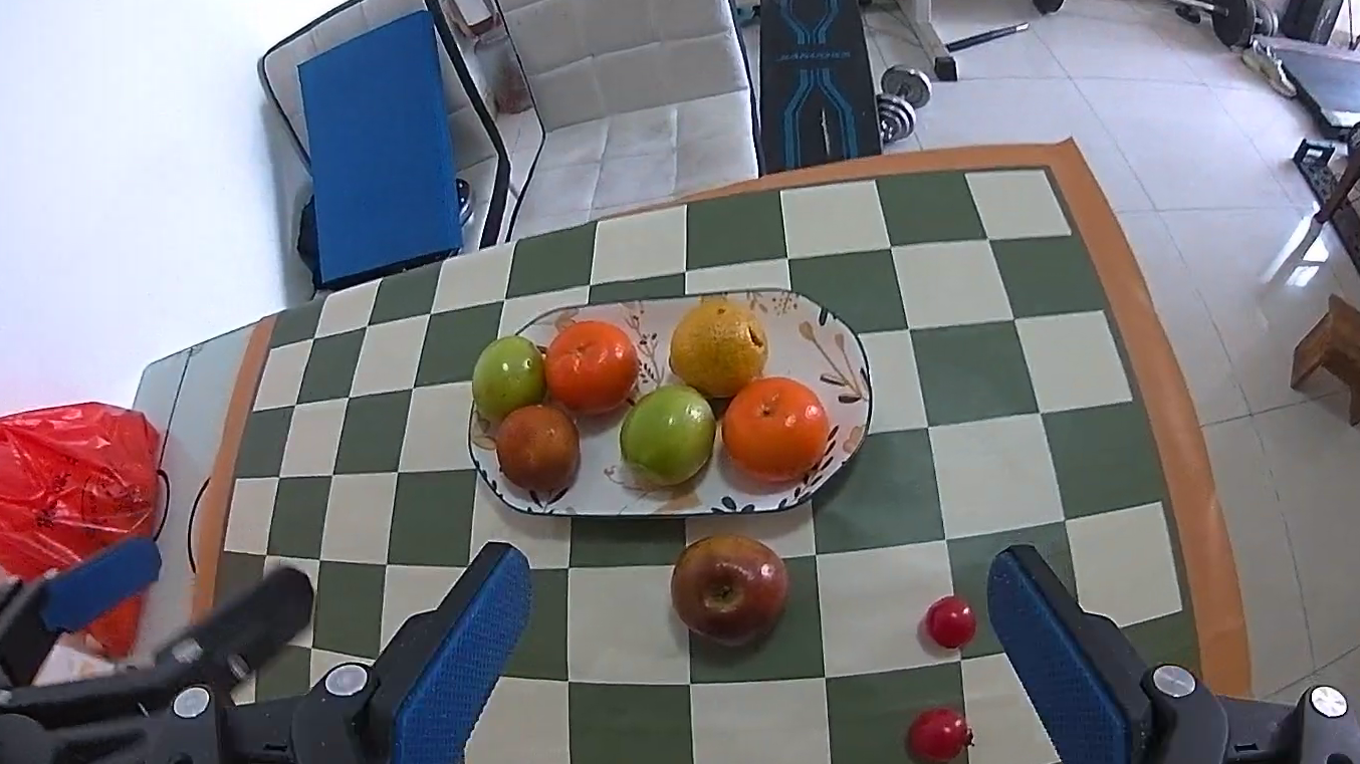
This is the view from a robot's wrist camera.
If the camera were centred on the red apple at <730, 583> and should pan to centre the smaller green apple at <507, 379>, which pan direction would be an error, right or left?
Answer:
Right
Numbering them 1 and 2 from the left in this photo, which gets number 1, the smaller green apple at <507, 379> or the red apple at <730, 583>?
Answer:
The smaller green apple
